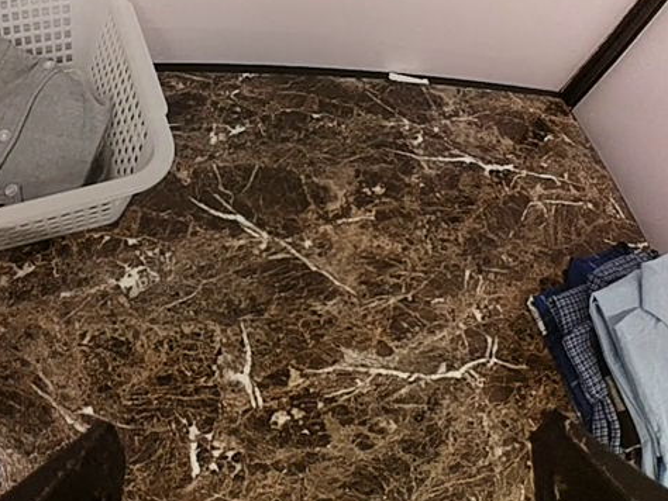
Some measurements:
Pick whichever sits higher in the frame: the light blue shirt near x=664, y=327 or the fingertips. the light blue shirt near x=664, y=327
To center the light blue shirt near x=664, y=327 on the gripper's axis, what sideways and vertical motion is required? right 32.3 cm and down 17.4 cm
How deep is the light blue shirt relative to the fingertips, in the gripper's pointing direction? 22.3 cm
